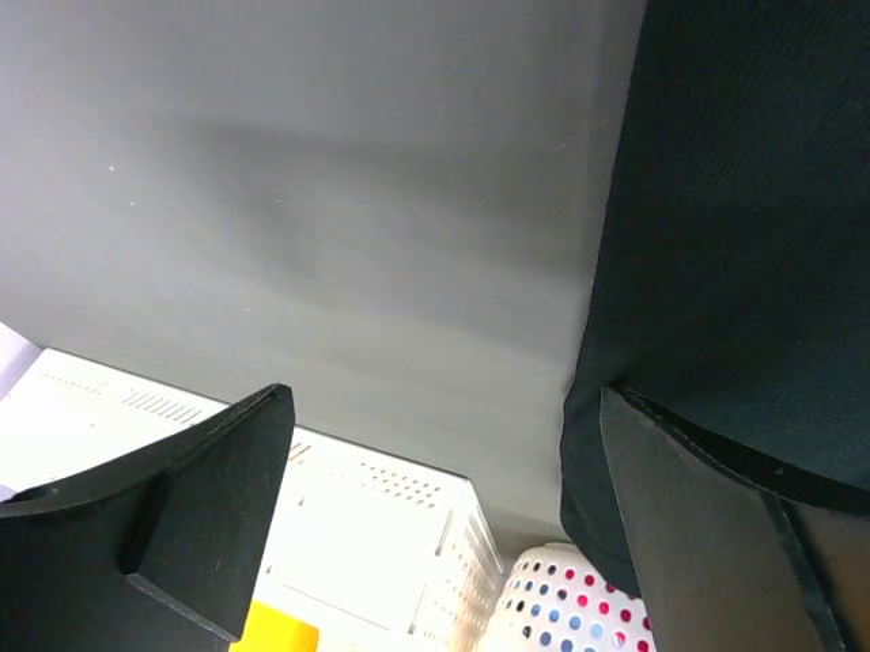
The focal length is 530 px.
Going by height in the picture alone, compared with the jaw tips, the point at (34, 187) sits higher.
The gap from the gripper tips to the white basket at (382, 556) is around 15.2 centimeters.
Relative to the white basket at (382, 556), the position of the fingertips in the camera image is higher.
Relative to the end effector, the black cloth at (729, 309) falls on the right.
